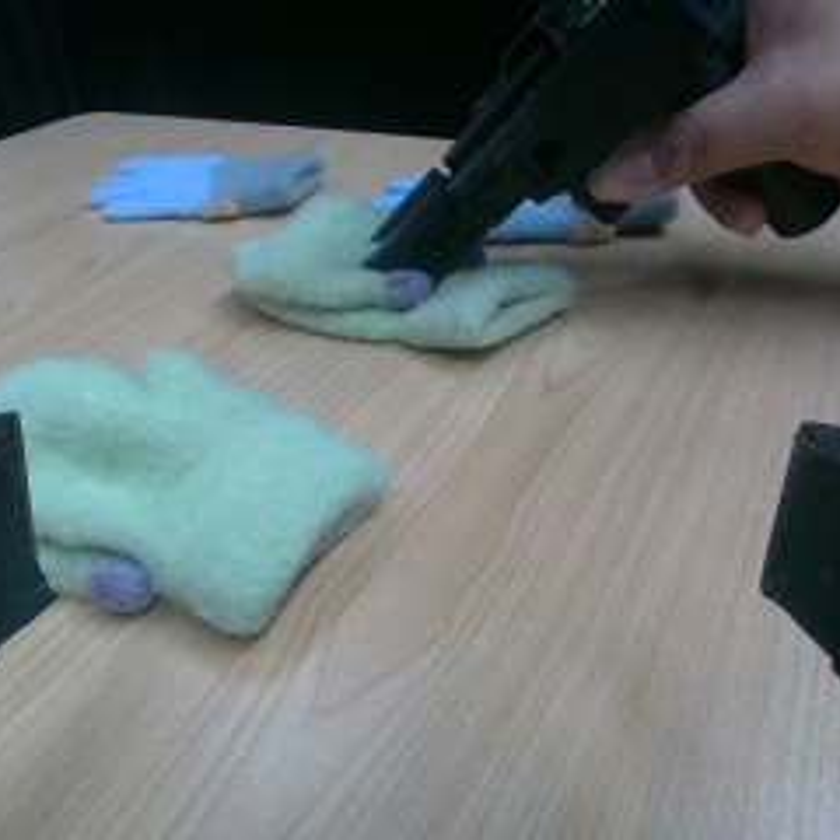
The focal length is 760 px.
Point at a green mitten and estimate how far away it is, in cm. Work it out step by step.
Pixel: (306, 281)
Endpoints: (244, 243), (559, 313)
Apparent size = √((559 - 244)² + (313 - 243)²) = 323 px
Actual size ≈ 11.8 cm
Depth = focal length × actual size / apparent size = 760 × 11.8 / 323 = 27.8 cm
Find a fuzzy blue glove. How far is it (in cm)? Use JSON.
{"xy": [211, 187], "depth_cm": 39.4}
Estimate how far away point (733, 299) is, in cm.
27.6
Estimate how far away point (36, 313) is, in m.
0.310
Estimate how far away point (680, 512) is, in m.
0.187
